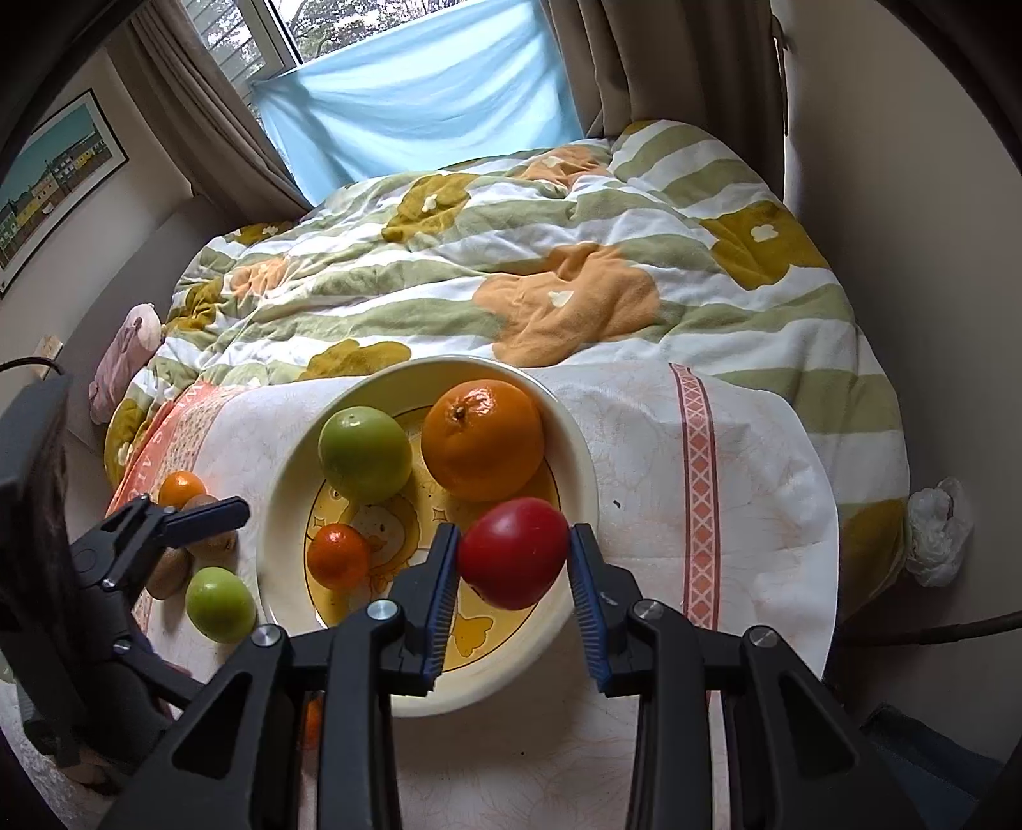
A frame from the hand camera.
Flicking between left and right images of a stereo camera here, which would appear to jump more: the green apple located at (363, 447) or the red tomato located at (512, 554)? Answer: The red tomato
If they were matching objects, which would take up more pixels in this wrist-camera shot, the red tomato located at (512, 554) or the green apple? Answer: The red tomato
